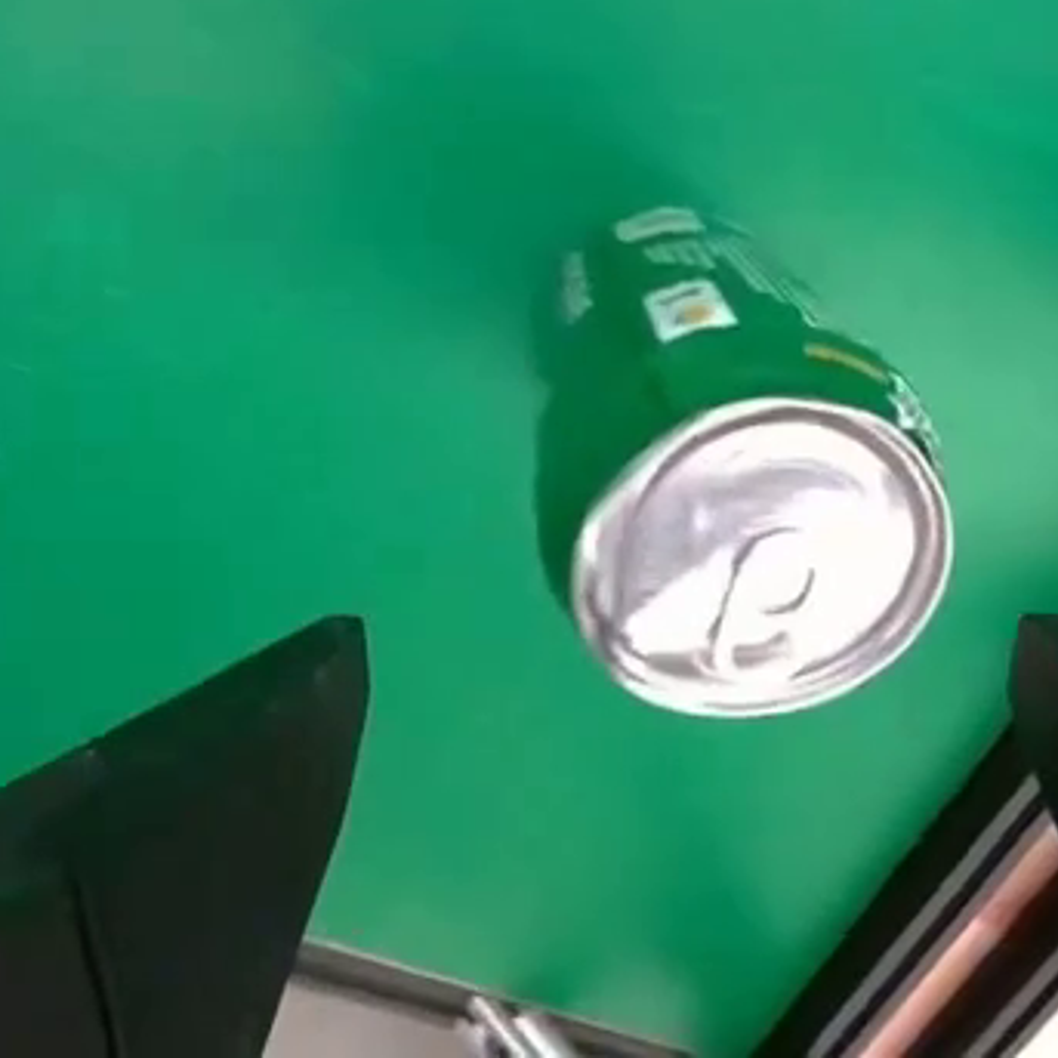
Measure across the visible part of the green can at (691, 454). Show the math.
Physical span: about 6.2 cm
Edge pixels: (535, 454), (939, 454)
Apparent span = 939 - 535 = 404 px
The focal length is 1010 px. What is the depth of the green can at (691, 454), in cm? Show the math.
Distance = focal length * physical span / apparent span = 1010 * 6.2 / 404 = 15.5 cm
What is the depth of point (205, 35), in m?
0.223
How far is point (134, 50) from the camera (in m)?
0.223
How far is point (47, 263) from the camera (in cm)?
24.1
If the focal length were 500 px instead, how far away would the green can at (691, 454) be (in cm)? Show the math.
Distance = focal length * physical span / apparent span = 500 * 6.2 / 404 = 7.7 cm
